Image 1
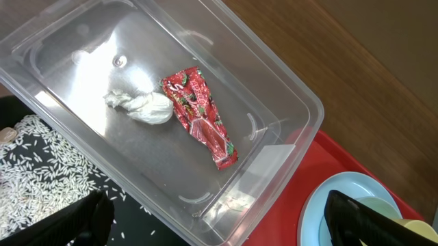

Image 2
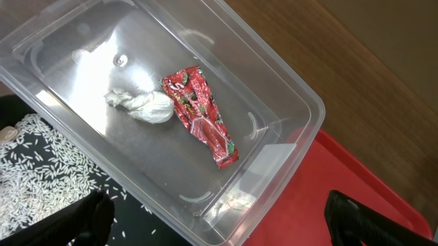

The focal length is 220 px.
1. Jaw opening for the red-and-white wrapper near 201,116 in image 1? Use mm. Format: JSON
{"answer_mm": 46}
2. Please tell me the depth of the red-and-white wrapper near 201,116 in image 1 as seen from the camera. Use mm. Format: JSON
{"answer_mm": 283}
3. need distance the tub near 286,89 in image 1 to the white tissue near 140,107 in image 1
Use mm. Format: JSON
{"answer_mm": 163}
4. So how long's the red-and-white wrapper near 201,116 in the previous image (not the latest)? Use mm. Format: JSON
{"answer_mm": 136}
